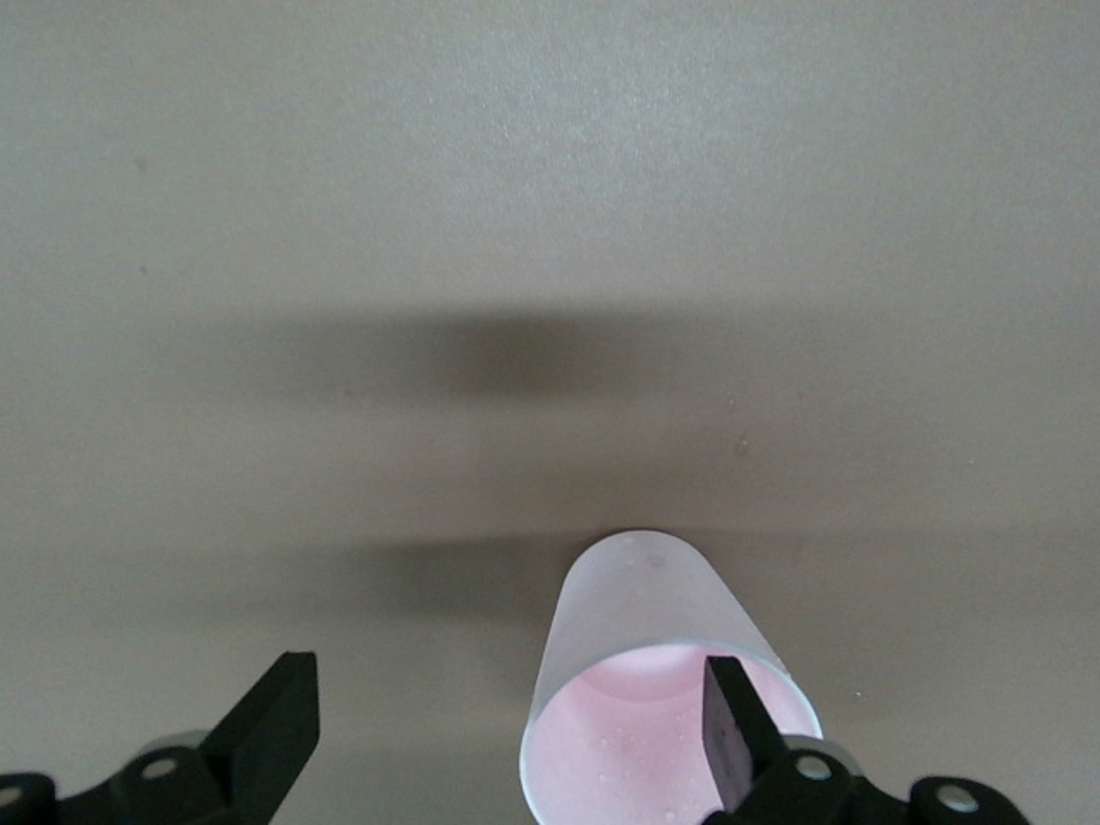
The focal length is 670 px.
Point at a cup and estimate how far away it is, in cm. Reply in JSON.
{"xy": [612, 755], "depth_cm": 21.4}
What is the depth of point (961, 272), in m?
0.210
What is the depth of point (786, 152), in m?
0.200
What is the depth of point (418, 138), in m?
0.199
